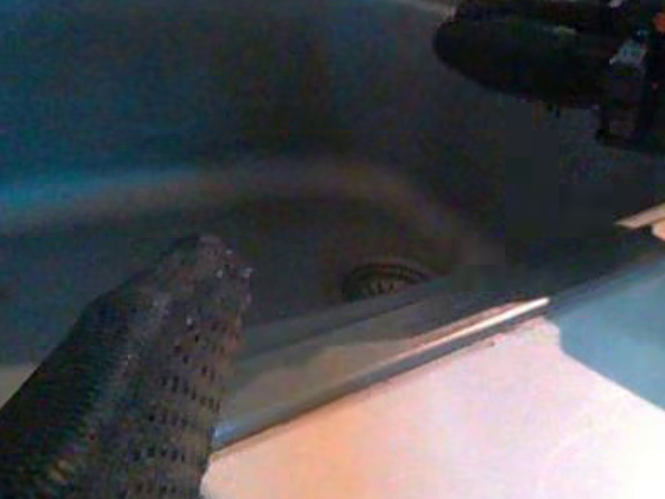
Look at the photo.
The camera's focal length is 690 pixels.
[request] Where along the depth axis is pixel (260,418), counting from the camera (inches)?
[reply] The depth is 6.3 inches.
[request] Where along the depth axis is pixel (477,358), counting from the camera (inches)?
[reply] The depth is 7.6 inches.
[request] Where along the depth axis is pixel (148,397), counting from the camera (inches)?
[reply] The depth is 2.8 inches.
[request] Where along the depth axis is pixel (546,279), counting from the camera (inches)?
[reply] The depth is 8.9 inches.
